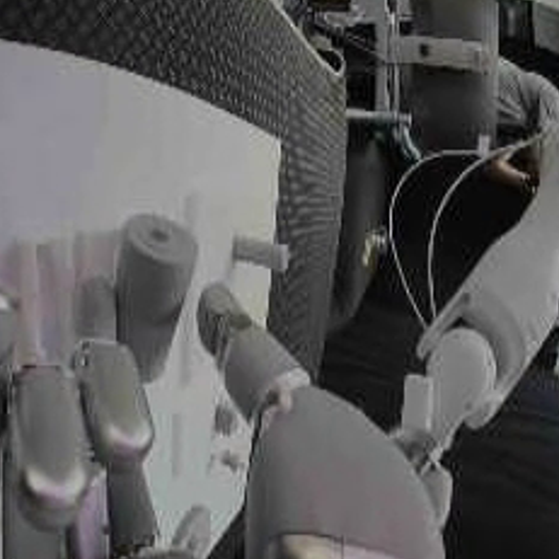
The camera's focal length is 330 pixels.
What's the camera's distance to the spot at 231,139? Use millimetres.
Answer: It's about 247 millimetres away.
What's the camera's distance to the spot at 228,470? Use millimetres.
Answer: It's about 334 millimetres away.
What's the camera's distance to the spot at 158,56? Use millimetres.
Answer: It's about 167 millimetres away.
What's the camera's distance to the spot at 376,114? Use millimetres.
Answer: It's about 1093 millimetres away.
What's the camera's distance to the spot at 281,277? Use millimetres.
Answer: It's about 395 millimetres away.
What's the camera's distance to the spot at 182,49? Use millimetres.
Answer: It's about 186 millimetres away.
